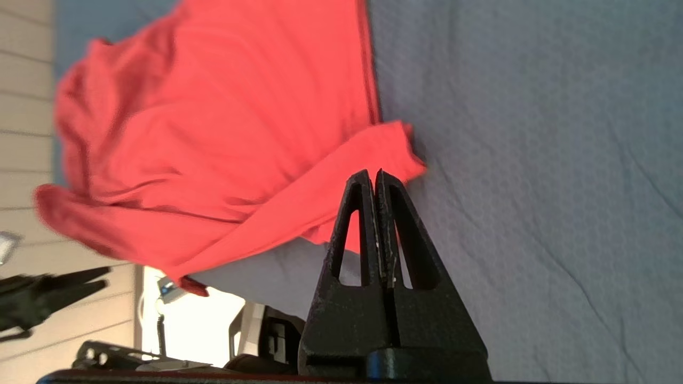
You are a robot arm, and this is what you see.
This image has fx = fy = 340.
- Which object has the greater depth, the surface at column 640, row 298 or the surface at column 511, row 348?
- the surface at column 511, row 348
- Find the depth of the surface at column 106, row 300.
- approx. 131.8 centimetres
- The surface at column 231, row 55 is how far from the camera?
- approx. 36.1 centimetres
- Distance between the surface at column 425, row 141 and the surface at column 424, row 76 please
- approx. 5.0 centimetres
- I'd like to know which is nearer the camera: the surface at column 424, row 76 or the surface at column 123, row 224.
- the surface at column 424, row 76
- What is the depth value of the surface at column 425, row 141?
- approx. 26.3 centimetres
